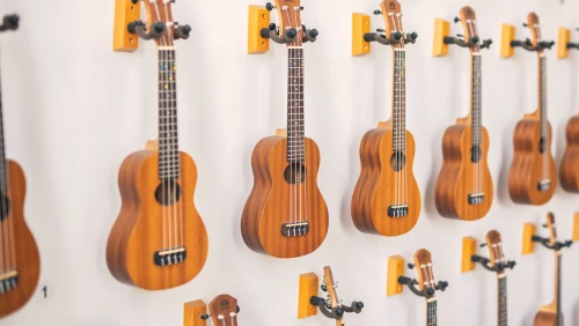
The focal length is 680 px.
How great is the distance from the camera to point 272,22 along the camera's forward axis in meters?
2.26

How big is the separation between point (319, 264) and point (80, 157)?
0.96 metres

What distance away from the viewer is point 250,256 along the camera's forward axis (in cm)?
227

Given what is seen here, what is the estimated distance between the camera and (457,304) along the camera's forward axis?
2.93 metres

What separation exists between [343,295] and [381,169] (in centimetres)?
52

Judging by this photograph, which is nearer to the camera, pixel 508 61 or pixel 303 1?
pixel 303 1

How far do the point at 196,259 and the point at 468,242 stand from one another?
4.65ft

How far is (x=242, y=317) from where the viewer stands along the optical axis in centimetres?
228

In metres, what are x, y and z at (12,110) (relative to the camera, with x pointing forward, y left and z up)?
(1.80, 0.72, 0.14)

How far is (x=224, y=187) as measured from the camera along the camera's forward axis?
7.22 feet

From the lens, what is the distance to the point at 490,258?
2965 mm

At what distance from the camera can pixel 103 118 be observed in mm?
1943

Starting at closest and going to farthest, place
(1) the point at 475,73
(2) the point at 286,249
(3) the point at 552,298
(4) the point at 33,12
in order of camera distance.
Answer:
(4) the point at 33,12 → (2) the point at 286,249 → (1) the point at 475,73 → (3) the point at 552,298

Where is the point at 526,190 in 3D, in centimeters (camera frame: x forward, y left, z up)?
(288, -102, -12)

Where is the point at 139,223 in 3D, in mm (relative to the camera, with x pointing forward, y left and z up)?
(1823, 399, -162)

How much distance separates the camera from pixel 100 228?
1.95 metres

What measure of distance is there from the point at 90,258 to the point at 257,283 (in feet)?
1.97

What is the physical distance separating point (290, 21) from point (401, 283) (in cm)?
113

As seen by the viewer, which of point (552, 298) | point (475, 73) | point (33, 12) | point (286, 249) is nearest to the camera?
point (33, 12)

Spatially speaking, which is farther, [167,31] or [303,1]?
[303,1]

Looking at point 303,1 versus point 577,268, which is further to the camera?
point 577,268

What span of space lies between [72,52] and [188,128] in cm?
41

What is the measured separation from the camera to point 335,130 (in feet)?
8.09
